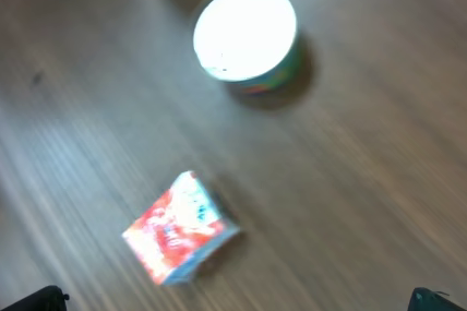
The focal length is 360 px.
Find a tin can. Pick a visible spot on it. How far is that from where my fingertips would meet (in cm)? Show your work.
Where the fingertips would meet: pixel (236, 304), depth ≈ 9.5 cm
Tin can: pixel (246, 28), depth ≈ 25.1 cm
Ahead = object depth - fingertip depth = 25.1 - 9.5 = 15.6 cm
Right of the fingertips ≈ 0.7 cm
Down from the fingertips ≈ -13.8 cm
Distance = √(ahead² + right² + down²) = √(15.6² + 0.7² + (-13.8)²) = 20.8 cm
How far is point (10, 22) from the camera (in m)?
0.37
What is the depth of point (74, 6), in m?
0.34
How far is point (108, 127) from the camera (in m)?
0.32
